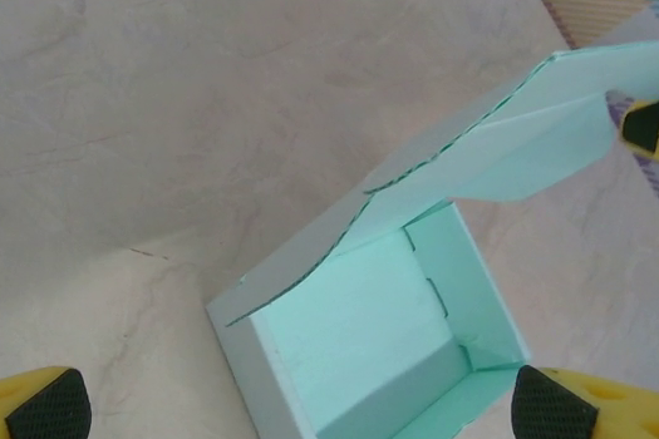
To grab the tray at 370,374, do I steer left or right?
Right, judging by the image.
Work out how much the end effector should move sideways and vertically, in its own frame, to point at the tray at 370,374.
You'd move 3.8cm to the right and 12.2cm down.
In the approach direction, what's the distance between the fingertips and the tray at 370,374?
Approximately 12.8cm.
